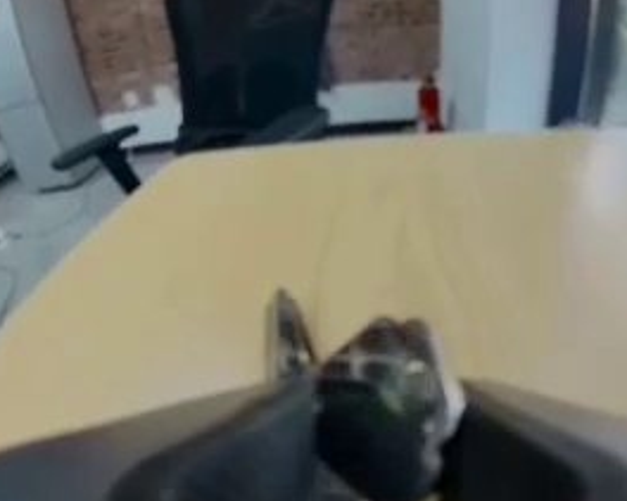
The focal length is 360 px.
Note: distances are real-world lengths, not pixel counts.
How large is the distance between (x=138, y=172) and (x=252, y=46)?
201.4cm

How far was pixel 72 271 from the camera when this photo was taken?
0.262 metres

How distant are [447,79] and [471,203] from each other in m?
2.044

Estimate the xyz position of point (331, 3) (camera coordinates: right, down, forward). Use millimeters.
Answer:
(25, -548, 686)

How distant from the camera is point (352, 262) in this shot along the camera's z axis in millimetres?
213

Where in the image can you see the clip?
(383, 400)

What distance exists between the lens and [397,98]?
2276mm

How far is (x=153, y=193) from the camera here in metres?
0.352

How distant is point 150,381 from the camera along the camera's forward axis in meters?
0.170

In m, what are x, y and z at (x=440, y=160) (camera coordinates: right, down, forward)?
(0.114, -0.081, 0.300)

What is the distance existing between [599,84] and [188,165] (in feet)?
4.693

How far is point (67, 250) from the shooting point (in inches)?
70.33

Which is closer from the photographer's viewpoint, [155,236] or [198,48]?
[155,236]

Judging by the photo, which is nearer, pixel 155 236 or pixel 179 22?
pixel 155 236

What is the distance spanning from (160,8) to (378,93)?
1.660 meters

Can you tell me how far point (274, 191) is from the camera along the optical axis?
306mm

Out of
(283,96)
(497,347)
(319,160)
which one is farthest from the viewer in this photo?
(283,96)

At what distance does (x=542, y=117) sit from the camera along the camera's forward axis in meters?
1.128
